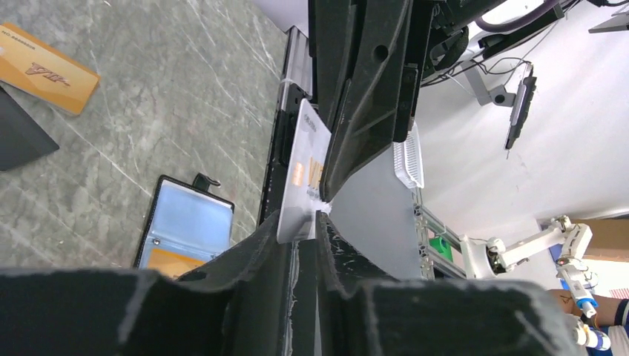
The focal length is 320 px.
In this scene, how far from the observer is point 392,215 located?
791 millimetres

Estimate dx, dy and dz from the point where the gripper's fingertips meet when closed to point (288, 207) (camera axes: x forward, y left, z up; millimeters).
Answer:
(-31, 3, 7)

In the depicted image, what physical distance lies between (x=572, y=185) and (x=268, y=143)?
1.858 meters

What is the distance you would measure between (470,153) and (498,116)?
252mm

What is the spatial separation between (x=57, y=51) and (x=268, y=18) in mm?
436

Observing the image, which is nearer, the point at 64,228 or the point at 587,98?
the point at 64,228

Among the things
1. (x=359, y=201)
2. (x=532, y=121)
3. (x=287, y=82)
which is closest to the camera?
(x=287, y=82)

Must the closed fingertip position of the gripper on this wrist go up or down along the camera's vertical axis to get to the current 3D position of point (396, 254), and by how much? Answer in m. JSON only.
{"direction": "down", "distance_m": 0.154}

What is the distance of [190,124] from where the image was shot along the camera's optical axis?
43.1 centimetres

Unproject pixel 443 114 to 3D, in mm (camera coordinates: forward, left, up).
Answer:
(1200, -490, 246)

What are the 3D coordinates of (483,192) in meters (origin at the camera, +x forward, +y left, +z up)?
(1.775, -0.945, -0.070)

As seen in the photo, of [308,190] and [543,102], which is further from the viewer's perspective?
[543,102]

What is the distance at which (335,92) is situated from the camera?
16.8cm

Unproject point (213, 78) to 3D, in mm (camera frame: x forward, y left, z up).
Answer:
(492, 155, 157)

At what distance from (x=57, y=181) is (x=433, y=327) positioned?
0.365m

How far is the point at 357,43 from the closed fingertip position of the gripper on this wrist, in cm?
10.0

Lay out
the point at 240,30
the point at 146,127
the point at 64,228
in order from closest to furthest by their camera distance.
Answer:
1. the point at 64,228
2. the point at 146,127
3. the point at 240,30

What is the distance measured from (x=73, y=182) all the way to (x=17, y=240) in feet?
0.216

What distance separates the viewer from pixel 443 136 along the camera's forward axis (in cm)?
131.9

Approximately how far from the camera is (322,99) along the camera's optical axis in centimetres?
17.1

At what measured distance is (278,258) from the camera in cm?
10.3

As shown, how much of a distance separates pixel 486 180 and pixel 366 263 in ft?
5.891

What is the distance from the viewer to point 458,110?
3.860 feet

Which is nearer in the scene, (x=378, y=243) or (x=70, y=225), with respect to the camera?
(x=70, y=225)

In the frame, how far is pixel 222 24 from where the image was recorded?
55.4 centimetres

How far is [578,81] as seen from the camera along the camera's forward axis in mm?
1037

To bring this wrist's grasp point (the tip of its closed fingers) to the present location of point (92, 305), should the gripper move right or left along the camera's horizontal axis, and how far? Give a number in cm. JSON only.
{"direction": "left", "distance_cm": 1.6}
